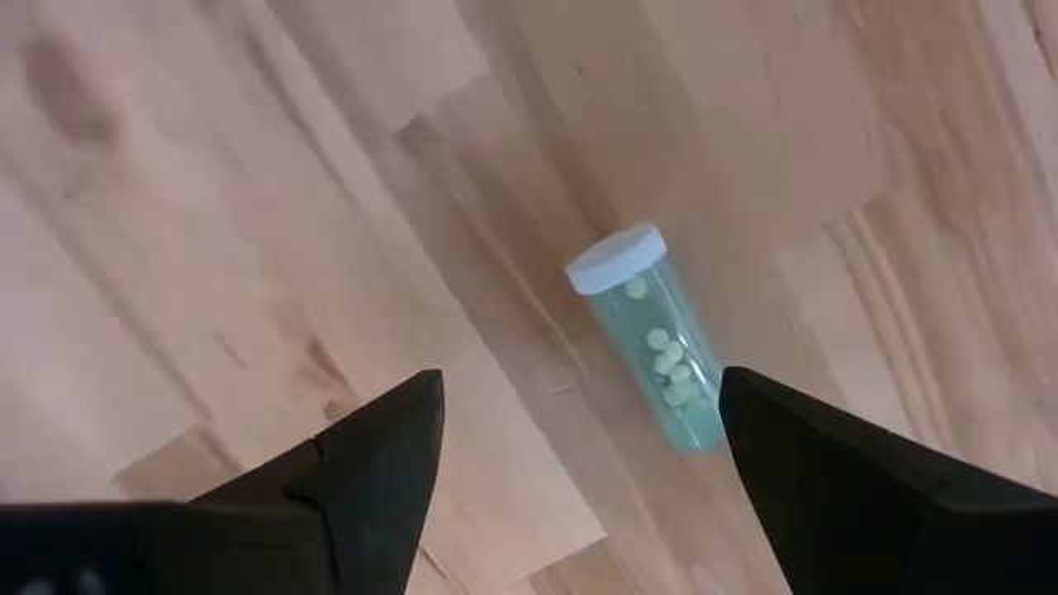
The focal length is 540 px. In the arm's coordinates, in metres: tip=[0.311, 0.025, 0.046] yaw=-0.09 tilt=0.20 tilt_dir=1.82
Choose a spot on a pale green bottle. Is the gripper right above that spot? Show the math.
Pale green bottle: at (658, 344)
Where the gripper would land: (586, 327)
Error right in the image: about 0.021 m
Error up in the image: about -0.004 m
Image right, in the arm's axes = (cos(yaw), sin(yaw)) = (cos(-0.09), sin(-0.09)) = (0.996, -0.090)
Image up, in the arm's axes = (-sin(yaw), cos(yaw)) = (0.090, 0.996)
Move = error right * image right + error up * image up = 0.021 * (0.996, -0.090) + (-0.004) * (0.090, 0.996) = (0.021, -0.006) m
New position = tip + move = (0.311, 0.025) + (0.021, -0.006) = (0.332, 0.019) m
Length of the move = sqrt(0.021^2 + (-0.006)^2) = 0.022 m
Lined up (within 0.02 m)? 0.022 >= 0.02, so no
